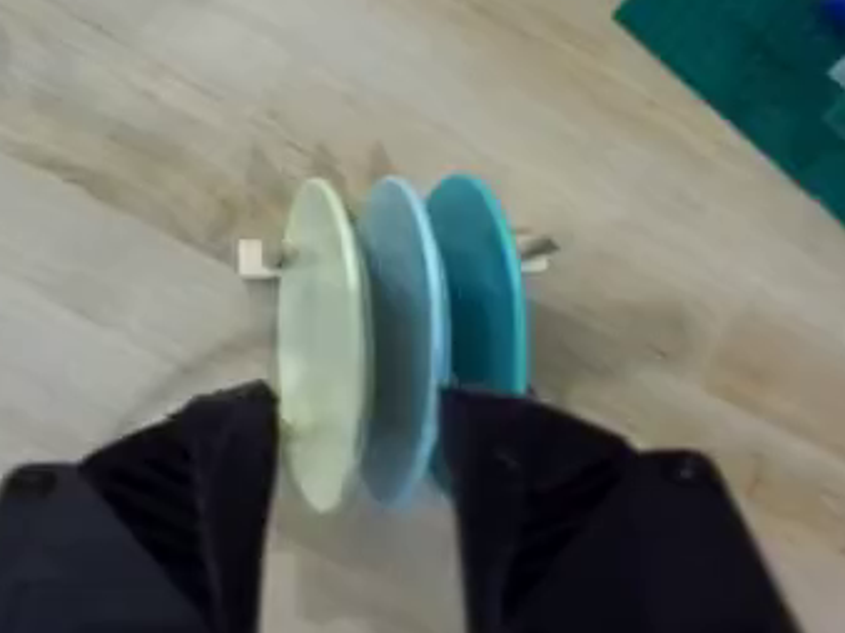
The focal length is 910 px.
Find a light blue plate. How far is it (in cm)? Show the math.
Position in the image: (395, 225)
Edge pixels: (403, 183), (407, 499)
Apparent size = √((407 − 403)² + (499 − 183)²) = 316 px
Real size ≈ 10.0 cm
Depth = focal length × real size ÷ apparent size = 910 × 10.0 ÷ 316 = 28.8 cm
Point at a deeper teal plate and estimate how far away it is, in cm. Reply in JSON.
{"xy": [472, 228], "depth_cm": 28.5}
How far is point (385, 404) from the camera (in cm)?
30.0
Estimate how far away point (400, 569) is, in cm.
38.4
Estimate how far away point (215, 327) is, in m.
0.375
